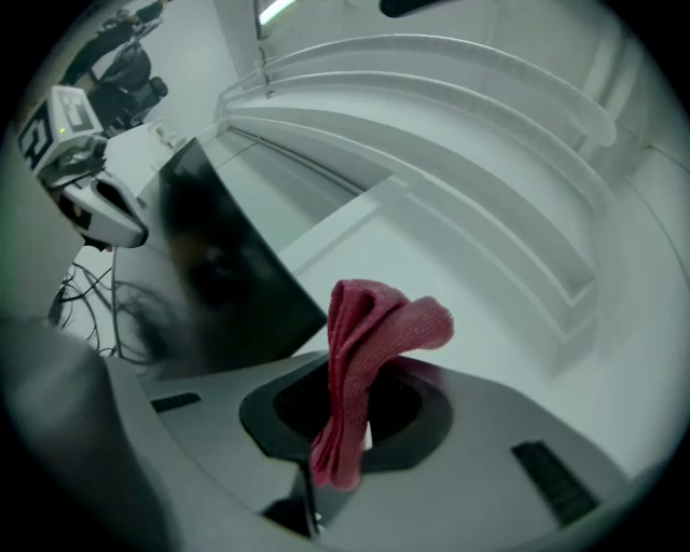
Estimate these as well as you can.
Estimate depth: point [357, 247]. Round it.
54 cm

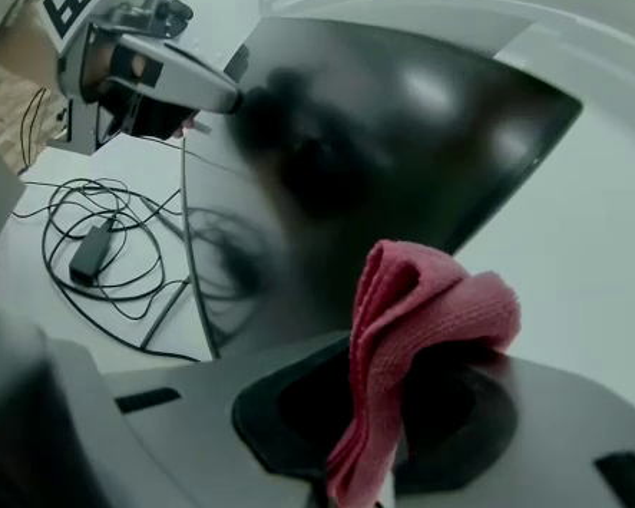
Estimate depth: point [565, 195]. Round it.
21 cm

